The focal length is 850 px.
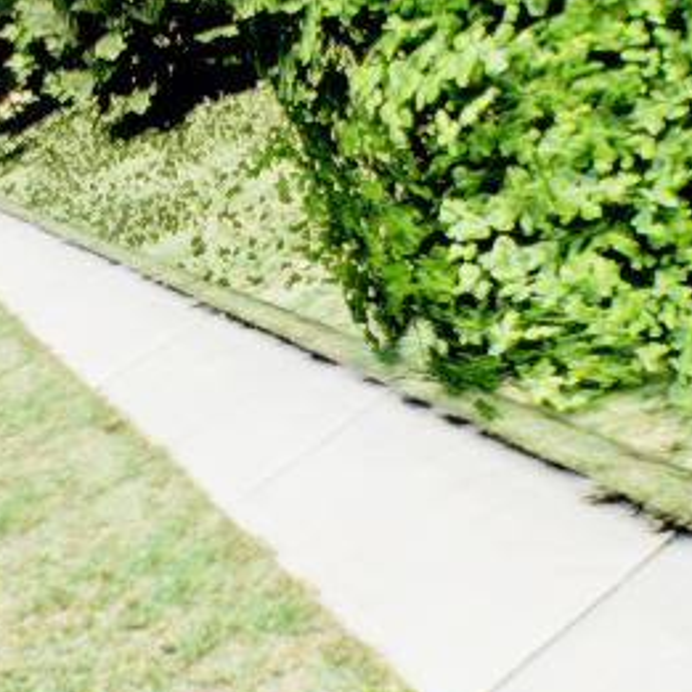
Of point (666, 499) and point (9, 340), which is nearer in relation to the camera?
point (666, 499)

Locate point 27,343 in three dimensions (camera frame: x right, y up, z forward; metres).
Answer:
(-2.98, 0.03, 7.51)

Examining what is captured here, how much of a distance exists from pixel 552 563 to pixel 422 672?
0.67 meters

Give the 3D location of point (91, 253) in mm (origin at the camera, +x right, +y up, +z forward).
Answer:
(-2915, 1066, 9238)

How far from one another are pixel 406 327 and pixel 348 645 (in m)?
2.58

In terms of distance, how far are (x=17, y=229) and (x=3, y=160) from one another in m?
7.26

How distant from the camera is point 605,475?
12.6 ft

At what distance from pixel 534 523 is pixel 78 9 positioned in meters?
11.3

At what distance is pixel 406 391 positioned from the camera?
4.84 m

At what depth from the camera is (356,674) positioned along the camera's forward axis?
10.9 feet

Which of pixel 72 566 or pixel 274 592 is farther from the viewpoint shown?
pixel 72 566

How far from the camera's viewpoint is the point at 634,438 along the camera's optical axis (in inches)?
163

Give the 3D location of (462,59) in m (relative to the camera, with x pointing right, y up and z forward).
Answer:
(0.40, 1.05, 3.17)

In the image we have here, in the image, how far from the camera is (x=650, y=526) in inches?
140

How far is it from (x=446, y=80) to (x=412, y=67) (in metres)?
0.28

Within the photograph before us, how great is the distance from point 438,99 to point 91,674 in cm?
289

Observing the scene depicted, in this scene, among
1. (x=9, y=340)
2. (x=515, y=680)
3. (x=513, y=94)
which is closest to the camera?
(x=515, y=680)

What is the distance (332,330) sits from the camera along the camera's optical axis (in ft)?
19.3

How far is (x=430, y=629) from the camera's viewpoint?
3422mm

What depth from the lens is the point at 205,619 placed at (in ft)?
12.5

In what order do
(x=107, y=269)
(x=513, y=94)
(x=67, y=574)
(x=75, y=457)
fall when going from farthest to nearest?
(x=107, y=269) > (x=75, y=457) > (x=67, y=574) > (x=513, y=94)

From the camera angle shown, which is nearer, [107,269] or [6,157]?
[107,269]

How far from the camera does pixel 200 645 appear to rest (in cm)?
368
